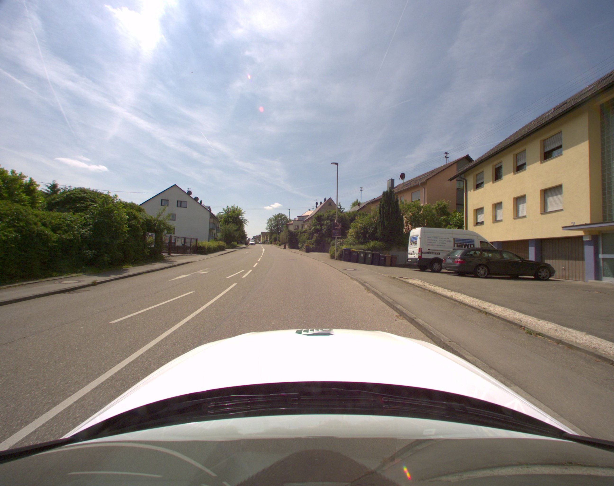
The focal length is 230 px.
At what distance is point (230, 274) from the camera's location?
11838 millimetres

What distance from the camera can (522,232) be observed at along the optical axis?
45.0 ft

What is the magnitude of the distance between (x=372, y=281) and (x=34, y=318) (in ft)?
30.2

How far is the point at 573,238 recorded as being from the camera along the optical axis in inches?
448

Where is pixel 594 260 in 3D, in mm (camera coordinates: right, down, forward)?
(12643, 851, 10261)

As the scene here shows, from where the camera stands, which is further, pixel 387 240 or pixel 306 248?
pixel 306 248

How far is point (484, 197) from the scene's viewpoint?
17.1 m

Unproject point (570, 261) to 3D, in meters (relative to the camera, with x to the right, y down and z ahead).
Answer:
(12.97, 0.98, 11.49)

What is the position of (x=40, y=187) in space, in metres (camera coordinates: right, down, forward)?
(-20.93, -4.12, 17.73)

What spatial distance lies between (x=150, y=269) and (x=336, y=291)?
37.7 feet

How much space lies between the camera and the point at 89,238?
1149 centimetres

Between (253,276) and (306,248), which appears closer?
(253,276)

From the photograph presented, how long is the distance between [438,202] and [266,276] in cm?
2237

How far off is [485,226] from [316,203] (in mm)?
51062

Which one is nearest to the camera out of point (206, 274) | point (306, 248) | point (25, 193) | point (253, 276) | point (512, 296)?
point (512, 296)

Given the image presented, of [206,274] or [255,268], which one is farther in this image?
[255,268]

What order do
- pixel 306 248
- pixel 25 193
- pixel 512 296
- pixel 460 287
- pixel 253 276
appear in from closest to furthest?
pixel 512 296, pixel 460 287, pixel 253 276, pixel 25 193, pixel 306 248

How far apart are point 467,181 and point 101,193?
26.7m

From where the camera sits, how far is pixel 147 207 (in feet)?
142

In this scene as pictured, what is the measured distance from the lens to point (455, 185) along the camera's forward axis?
2615 cm

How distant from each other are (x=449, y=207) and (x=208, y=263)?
2213cm

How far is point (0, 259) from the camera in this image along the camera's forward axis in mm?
7941

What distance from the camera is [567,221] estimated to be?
11.2m
